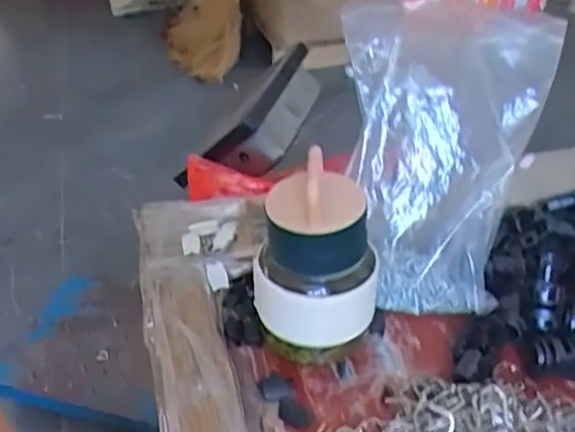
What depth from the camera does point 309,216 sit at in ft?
1.187

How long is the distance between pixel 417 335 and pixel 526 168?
8.17 inches

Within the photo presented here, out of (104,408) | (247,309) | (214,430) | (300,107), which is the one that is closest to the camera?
(214,430)

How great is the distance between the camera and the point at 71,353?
1274mm

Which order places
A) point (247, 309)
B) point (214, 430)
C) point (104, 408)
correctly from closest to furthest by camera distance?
point (214, 430) → point (247, 309) → point (104, 408)

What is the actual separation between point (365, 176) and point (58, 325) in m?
1.151

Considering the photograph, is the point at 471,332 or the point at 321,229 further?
the point at 471,332

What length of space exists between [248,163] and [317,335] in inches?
18.34

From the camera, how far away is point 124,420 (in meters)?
1.173

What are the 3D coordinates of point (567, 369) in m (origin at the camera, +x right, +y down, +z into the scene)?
(0.178, 0.098, 0.414)

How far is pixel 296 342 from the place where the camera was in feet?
1.319

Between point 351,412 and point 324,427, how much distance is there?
0.064 feet

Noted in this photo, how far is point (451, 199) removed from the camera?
471 millimetres

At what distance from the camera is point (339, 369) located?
0.421 m

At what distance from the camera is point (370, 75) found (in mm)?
476

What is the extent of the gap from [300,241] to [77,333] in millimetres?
1058

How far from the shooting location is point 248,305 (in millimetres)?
468

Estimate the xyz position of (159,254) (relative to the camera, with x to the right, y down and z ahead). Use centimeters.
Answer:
(-9.9, 3.0, 49.7)

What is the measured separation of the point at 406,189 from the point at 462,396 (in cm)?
15.6

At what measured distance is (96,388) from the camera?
3.897 ft

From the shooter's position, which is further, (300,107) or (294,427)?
(300,107)

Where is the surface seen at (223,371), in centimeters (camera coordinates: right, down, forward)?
(-4.0, 9.9, 40.8)

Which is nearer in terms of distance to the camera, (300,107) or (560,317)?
(560,317)
